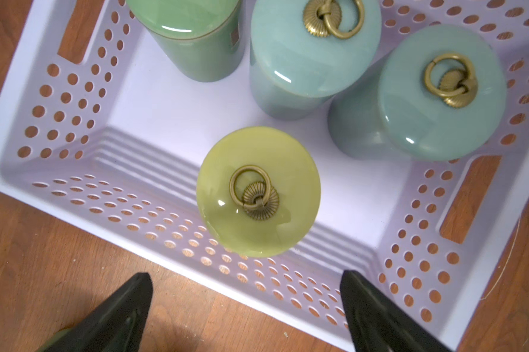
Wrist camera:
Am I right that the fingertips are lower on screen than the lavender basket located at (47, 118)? Yes.
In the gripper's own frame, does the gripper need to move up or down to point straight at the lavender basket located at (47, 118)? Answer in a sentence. Go up.
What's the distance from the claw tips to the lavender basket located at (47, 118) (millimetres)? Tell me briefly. roughly 181 mm
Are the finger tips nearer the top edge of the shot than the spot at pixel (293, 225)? No.
